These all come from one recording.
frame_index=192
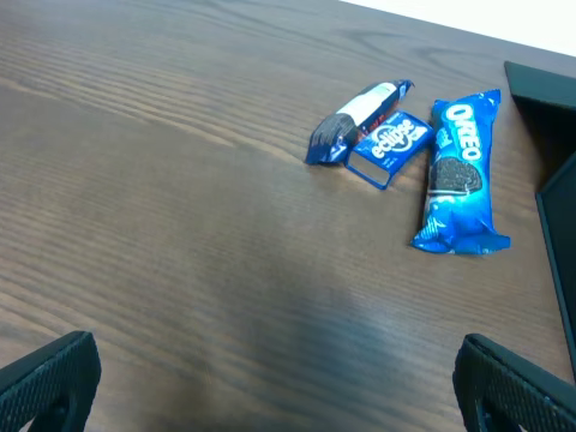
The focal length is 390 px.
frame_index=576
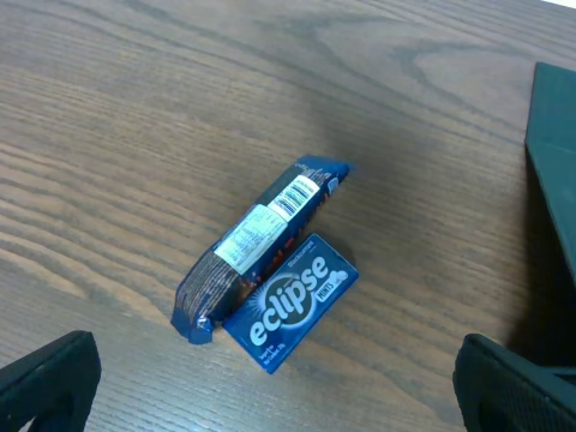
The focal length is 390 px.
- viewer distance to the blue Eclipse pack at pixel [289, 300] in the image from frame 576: 21.9 cm
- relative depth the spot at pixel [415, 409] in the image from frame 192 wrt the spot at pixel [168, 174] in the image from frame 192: -8.1 cm
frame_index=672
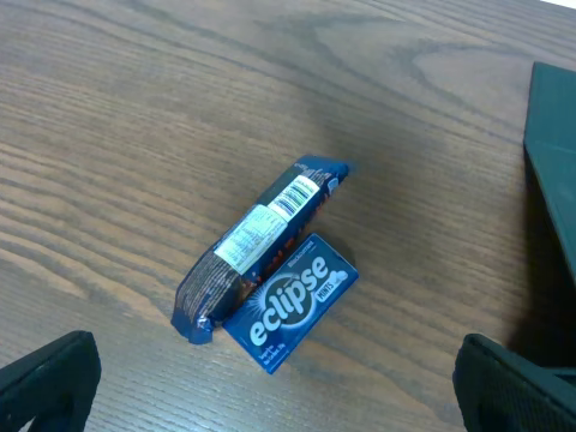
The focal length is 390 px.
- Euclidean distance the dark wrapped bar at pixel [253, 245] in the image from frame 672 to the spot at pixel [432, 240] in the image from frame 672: 12.1 cm
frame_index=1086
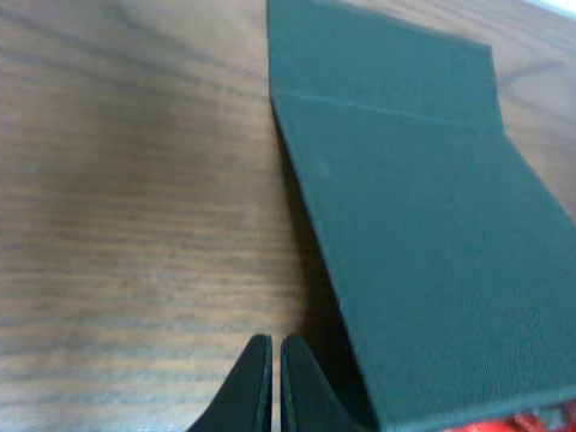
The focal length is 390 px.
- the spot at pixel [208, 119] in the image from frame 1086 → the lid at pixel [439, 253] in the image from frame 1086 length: 13.7 cm
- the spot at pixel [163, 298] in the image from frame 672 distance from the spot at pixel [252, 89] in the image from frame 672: 16.5 cm
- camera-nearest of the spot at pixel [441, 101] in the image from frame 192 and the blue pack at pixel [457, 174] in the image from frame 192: the blue pack at pixel [457, 174] in the image from frame 192
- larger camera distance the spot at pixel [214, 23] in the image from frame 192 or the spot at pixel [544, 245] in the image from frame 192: the spot at pixel [214, 23] in the image from frame 192
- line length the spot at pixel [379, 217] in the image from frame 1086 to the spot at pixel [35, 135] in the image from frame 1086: 16.5 cm
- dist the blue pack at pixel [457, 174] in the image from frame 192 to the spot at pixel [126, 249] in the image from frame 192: 22.6 cm
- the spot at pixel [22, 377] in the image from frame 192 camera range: 6.7 cm
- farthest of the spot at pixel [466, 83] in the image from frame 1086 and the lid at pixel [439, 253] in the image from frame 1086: the spot at pixel [466, 83] in the image from frame 1086
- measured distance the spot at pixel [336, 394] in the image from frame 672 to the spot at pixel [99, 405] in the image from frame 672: 13.6 cm
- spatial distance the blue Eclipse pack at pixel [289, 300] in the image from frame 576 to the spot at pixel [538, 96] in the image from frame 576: 25.2 cm
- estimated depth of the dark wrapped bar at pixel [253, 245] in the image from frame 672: 22.5 cm
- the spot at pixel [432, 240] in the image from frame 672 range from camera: 26.1 cm
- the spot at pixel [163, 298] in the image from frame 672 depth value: 23.9 cm
